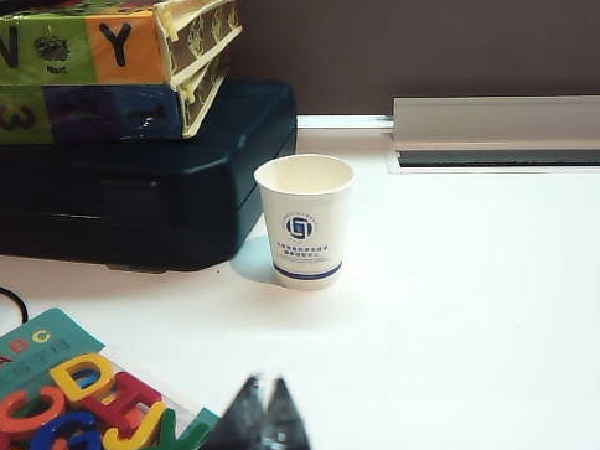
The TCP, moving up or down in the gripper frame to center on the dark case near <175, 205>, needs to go 14.6 cm down.
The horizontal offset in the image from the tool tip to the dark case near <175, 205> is 10.2 cm to the left.
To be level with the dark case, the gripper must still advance 29.4 cm.
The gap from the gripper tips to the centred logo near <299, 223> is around 29.8 cm.
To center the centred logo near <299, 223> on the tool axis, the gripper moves 0.7 cm to the left and 14.1 cm down.
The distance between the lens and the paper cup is 40.2 cm.
